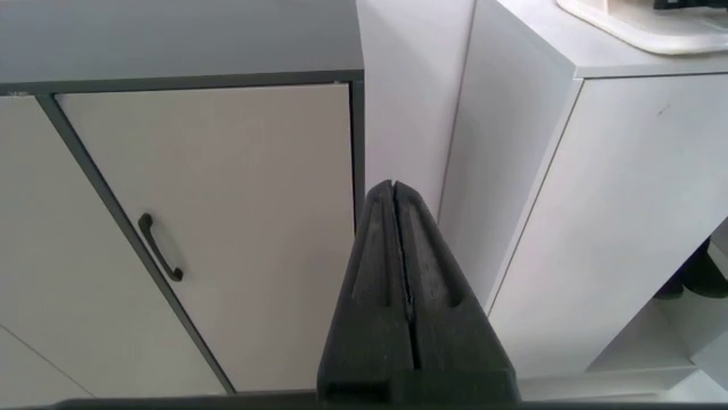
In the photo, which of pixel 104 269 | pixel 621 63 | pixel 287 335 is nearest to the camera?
pixel 621 63

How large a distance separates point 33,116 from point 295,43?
0.718 ft

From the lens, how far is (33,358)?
1.917ft

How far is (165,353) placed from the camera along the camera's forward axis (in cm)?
57.3

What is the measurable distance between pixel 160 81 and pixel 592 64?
13.09 inches

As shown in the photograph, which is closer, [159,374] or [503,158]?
[503,158]

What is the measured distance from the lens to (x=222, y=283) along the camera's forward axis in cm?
45.3

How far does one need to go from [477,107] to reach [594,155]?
0.204 meters

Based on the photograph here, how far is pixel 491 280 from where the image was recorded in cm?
49.3

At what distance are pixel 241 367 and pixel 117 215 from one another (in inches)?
13.79

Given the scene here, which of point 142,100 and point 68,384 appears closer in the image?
point 142,100

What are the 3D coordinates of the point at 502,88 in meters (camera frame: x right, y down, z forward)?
(0.165, -0.143, 0.435)

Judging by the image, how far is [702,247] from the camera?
0.647m

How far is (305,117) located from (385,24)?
0.957 feet

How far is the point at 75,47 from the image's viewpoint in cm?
30.8

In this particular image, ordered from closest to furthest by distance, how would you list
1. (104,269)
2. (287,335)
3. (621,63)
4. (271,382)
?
(621,63)
(104,269)
(287,335)
(271,382)

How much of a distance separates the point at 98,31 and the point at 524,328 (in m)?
0.642

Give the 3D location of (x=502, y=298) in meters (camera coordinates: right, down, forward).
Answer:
(0.192, 0.120, 0.507)

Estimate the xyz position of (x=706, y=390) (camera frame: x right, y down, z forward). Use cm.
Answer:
(76.3, 39.4, 82.1)

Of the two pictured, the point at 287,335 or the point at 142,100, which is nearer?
the point at 142,100

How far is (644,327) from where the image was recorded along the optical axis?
781 millimetres

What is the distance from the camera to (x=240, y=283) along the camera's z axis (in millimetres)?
453

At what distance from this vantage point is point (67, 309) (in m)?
0.492
